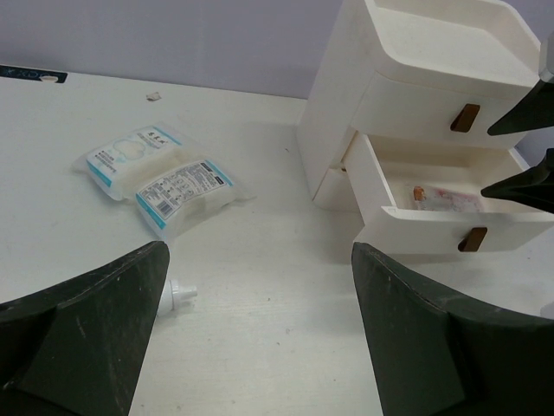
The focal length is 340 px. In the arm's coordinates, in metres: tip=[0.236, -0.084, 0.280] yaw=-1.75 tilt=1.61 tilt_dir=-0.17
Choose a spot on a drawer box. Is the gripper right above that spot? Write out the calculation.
Drawer box: pixel (383, 208)
Where the gripper would land: (202, 396)
Error right in the picture ≈ 0.157 m
Error up in the picture ≈ 0.159 m
Picture right, in the arm's axes = (cos(yaw), sin(yaw)) = (cos(-1.75), sin(-1.75)) = (-0.178, -0.984)
Picture up, in the arm's axes = (-sin(yaw), cos(yaw)) = (0.984, -0.178)
Move = error right × picture right + error up × picture up = 0.157 × (-0.178, -0.984) + 0.159 × (0.984, -0.178) = (0.129, -0.183) m
Target = tip + move = (0.236, -0.084) + (0.129, -0.183) = (0.365, -0.267) m
Length of the move = √(0.129² + (-0.183)²) = 0.224 m
Lined up (within 0.02 m)? 0.224 ≥ 0.02, so no
